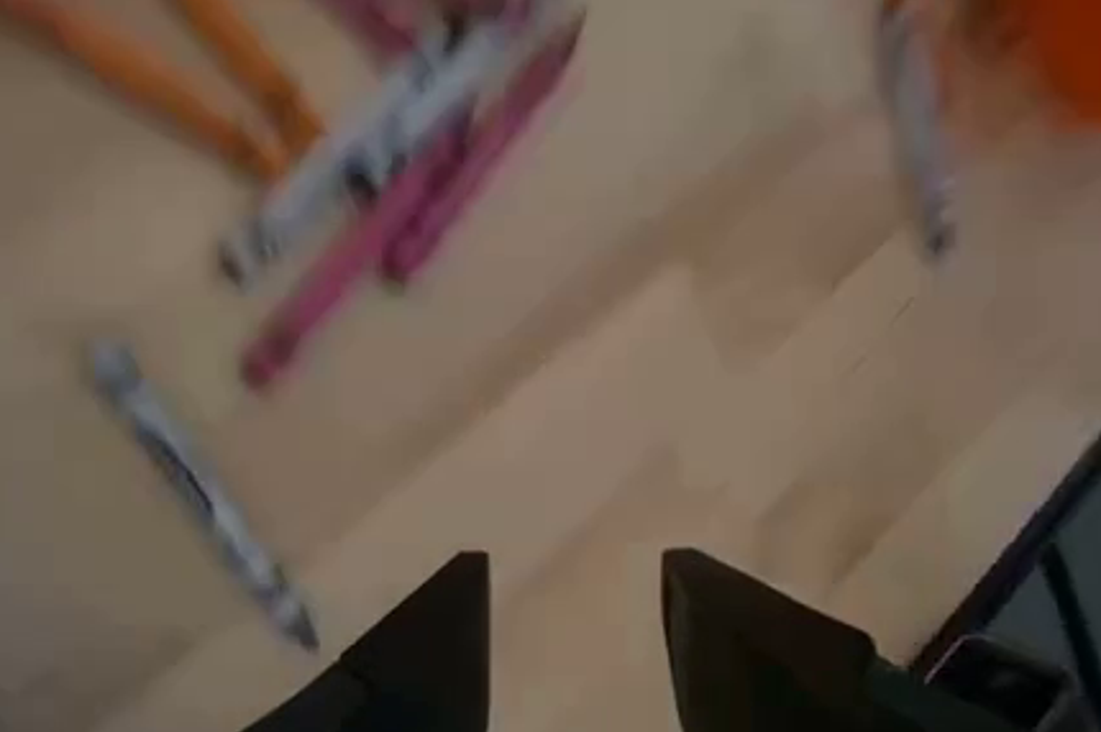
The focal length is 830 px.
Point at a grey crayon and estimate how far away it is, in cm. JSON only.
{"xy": [113, 367], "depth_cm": 18.8}
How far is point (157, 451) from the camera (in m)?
0.194
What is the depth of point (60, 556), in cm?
18.7
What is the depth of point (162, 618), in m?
0.198
